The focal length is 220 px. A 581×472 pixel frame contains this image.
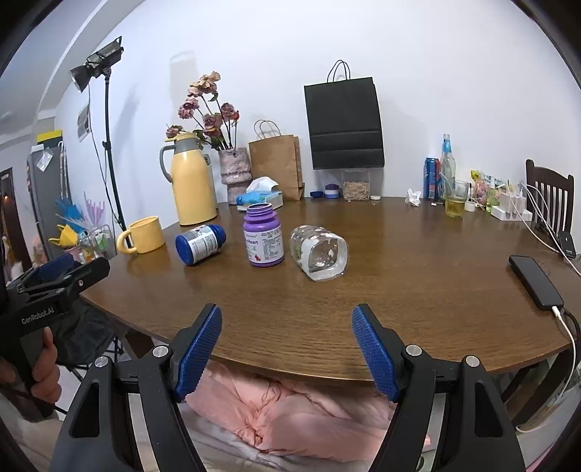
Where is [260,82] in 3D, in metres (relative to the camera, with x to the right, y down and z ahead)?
(-0.114, -0.708, 0.769)

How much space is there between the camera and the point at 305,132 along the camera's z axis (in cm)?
82.1

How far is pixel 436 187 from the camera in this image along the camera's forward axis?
70.2cm

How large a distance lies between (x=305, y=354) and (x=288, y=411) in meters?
0.151

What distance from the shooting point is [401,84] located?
24.01 inches

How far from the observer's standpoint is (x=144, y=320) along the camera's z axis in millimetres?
262

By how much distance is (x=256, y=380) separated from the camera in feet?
1.027

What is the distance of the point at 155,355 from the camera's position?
67 mm

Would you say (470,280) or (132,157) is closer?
(470,280)

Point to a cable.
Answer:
[565,327]

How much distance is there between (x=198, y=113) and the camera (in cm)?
88.8

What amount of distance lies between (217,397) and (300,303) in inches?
7.92

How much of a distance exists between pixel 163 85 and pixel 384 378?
146.6cm

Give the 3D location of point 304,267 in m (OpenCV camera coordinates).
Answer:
(0.024, 0.030, 0.322)

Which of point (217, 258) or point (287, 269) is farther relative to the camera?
point (217, 258)

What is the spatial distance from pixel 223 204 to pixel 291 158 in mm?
375

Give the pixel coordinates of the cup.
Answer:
(320, 252)

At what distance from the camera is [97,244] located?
1.356 metres

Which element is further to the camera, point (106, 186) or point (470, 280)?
point (106, 186)
